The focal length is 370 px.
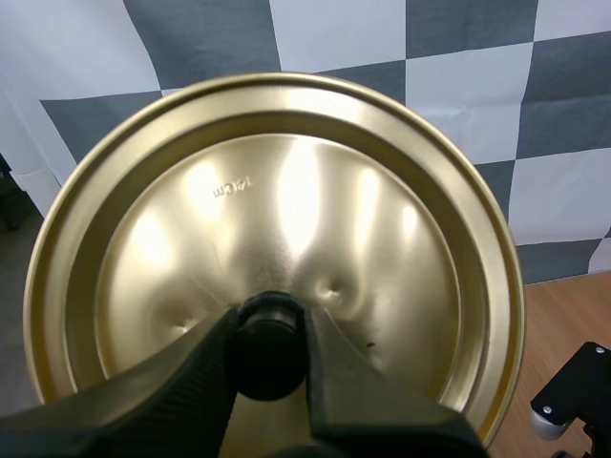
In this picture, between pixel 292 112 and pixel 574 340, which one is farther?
pixel 574 340

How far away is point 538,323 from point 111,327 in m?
0.617

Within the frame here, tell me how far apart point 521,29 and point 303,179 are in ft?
1.478

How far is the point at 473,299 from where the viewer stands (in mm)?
150

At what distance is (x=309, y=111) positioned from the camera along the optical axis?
0.489ft

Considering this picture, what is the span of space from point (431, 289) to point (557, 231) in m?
0.557

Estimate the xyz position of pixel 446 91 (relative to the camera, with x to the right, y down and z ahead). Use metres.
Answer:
(0.177, -0.182, 0.488)

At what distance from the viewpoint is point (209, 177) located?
154 millimetres

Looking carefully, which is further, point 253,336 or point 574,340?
point 574,340

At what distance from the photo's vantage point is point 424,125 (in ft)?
0.482

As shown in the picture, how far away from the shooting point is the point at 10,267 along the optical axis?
2.076 m

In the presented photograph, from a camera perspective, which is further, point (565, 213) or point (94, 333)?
point (565, 213)

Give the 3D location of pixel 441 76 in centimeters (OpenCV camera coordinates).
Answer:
(16.7, -19.7, 47.8)

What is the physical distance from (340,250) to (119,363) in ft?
0.335

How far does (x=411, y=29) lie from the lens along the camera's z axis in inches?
17.59

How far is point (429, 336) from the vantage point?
152 millimetres

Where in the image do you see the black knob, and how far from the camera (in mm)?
(269, 354), 110 mm

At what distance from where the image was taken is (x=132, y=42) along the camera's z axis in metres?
0.425
